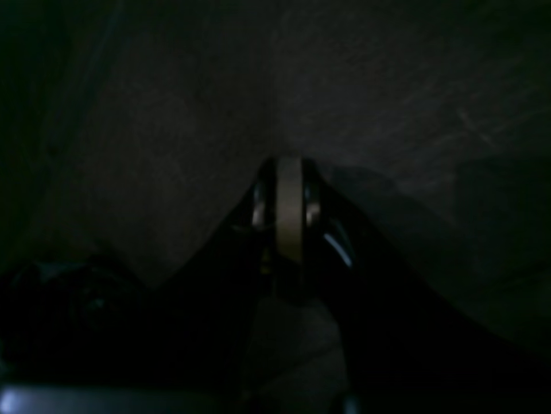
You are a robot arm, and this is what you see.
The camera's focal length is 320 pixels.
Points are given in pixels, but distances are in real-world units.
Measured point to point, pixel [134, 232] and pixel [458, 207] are 20 cm apart.
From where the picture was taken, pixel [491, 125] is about 12 cm away.
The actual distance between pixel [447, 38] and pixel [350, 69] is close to 4 cm.
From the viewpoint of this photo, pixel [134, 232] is 22 cm away.
